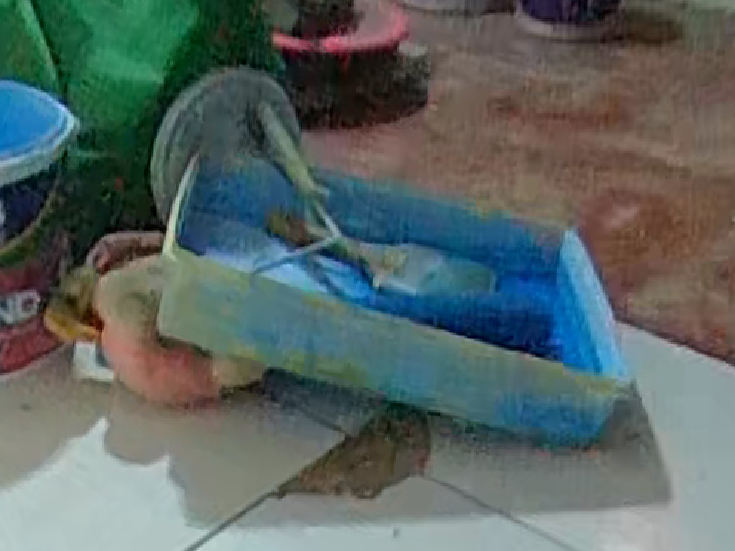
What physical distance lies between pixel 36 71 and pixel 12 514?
56.4cm

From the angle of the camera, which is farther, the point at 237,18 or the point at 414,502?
the point at 237,18

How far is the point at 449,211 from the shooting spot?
0.959 m

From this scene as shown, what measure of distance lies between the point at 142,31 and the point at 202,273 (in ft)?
1.181

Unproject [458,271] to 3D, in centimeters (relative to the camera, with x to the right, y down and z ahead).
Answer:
(7.9, -0.3, 99.1)

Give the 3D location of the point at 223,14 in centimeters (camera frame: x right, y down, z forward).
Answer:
(-13.1, -23.6, 103.2)

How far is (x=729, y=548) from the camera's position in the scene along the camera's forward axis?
0.837 m

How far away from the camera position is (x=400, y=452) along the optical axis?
84.6cm

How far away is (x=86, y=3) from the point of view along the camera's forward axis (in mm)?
1079

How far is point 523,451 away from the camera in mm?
858

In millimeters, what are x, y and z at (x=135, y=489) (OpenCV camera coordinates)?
(-163, 150, 804)

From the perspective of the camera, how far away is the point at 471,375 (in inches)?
32.38

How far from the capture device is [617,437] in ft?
2.824

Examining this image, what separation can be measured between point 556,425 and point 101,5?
57.4 cm

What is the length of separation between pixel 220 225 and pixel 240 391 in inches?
8.95

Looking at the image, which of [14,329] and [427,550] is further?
[14,329]

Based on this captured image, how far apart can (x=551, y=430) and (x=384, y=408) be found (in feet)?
0.420

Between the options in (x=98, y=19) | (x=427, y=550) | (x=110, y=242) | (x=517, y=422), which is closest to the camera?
(x=427, y=550)

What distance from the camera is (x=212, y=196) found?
3.304 ft

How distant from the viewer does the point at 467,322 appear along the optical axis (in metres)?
1.033

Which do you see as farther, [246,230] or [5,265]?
[246,230]

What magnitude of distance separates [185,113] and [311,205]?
0.135 m

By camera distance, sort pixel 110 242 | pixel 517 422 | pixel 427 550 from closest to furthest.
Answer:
pixel 427 550 → pixel 517 422 → pixel 110 242
